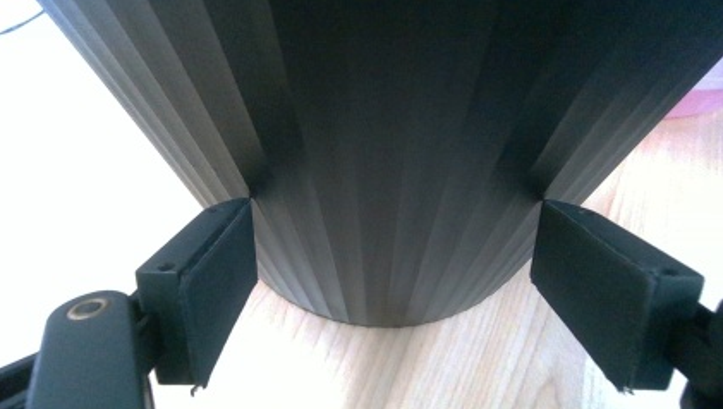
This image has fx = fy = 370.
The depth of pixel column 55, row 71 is 32 cm.
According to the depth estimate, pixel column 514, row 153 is 8 cm from the camera.
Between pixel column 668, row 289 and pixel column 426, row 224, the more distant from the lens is pixel column 426, row 224.
